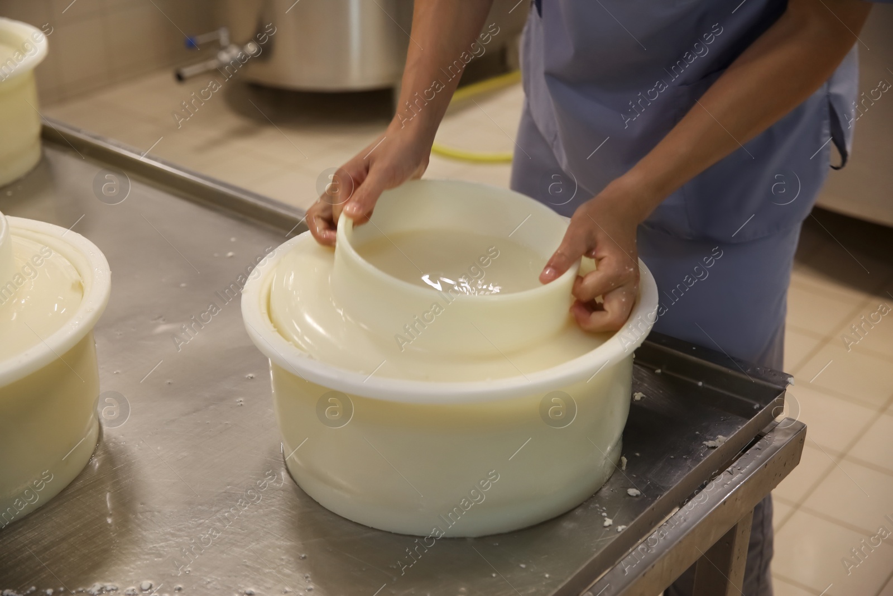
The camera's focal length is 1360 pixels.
the metal faucet depth value = 238 cm
